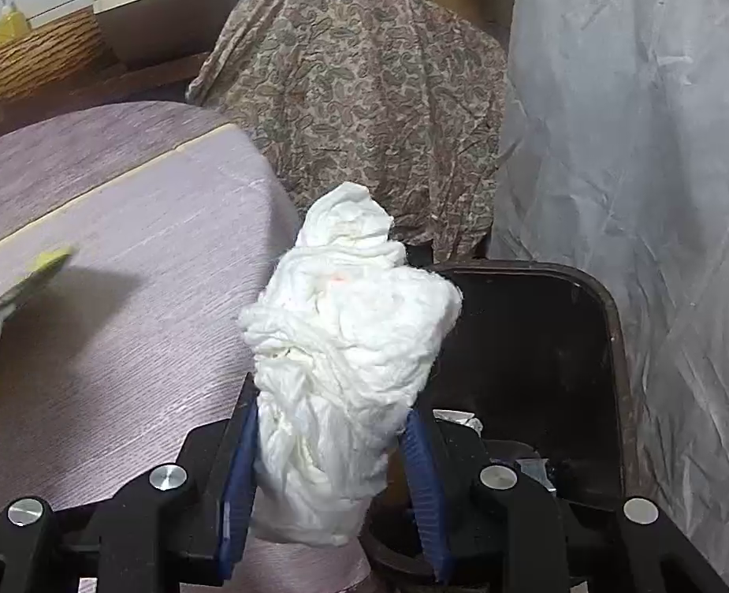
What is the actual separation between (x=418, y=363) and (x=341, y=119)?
77.7cm

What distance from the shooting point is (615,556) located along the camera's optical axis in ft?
0.202

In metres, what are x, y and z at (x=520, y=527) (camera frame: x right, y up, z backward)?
(0.025, -0.036, -0.067)

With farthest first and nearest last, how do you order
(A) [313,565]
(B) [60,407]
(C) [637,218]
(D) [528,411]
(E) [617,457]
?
(D) [528,411], (C) [637,218], (E) [617,457], (A) [313,565], (B) [60,407]

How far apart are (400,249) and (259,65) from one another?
0.739 meters

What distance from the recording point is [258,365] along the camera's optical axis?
0.109 meters

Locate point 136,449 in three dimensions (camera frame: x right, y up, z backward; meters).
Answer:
(-0.087, -0.060, -0.166)

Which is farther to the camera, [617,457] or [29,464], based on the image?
[617,457]

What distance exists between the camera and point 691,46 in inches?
11.25

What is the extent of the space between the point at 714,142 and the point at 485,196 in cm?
67.5

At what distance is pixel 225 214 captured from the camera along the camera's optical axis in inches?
11.19

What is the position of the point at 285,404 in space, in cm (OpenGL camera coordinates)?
(-1.7, -2.3, -10.1)

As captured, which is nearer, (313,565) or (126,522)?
(126,522)

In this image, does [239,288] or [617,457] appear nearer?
[239,288]

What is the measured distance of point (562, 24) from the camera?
1.513 feet

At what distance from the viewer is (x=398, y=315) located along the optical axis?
0.352 ft

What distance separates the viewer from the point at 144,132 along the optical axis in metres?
0.420

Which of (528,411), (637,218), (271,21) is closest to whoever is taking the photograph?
(637,218)

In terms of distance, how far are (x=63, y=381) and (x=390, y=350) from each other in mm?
174

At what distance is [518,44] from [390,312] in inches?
24.46

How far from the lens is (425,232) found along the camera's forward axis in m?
1.024

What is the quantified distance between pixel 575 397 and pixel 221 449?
46.8cm

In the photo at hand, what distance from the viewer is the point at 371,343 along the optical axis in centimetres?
10.5
